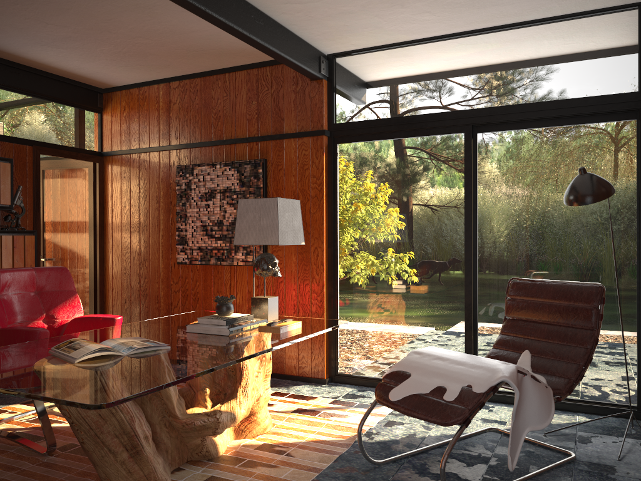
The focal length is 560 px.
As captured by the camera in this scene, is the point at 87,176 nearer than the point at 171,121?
No

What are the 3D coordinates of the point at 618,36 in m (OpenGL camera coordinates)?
(1.87, 1.28, -3.49)

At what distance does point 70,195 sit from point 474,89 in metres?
3.88

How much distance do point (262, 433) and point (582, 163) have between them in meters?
2.63

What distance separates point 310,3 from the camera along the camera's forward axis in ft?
11.2

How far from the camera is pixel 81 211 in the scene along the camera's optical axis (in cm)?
538

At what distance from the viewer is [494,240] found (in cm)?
386

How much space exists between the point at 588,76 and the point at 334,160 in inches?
72.6

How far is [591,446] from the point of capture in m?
3.00

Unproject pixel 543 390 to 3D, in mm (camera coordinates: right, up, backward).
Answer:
(1046, -703, -2602)

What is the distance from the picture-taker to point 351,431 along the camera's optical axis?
10.6 feet

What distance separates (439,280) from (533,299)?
86 cm

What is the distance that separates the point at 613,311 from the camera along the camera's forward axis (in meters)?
3.54

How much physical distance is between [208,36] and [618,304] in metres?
3.20

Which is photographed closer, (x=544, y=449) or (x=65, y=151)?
(x=544, y=449)

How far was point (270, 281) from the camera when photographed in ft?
14.9

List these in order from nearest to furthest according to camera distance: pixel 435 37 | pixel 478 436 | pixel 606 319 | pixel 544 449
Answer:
1. pixel 544 449
2. pixel 478 436
3. pixel 606 319
4. pixel 435 37

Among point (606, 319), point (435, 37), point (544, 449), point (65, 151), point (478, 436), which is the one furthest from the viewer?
point (65, 151)

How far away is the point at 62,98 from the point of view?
4.94 m

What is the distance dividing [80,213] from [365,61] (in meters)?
3.11

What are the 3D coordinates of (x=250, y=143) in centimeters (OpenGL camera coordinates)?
(-58, 80, -461)

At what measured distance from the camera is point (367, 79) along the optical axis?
423 cm
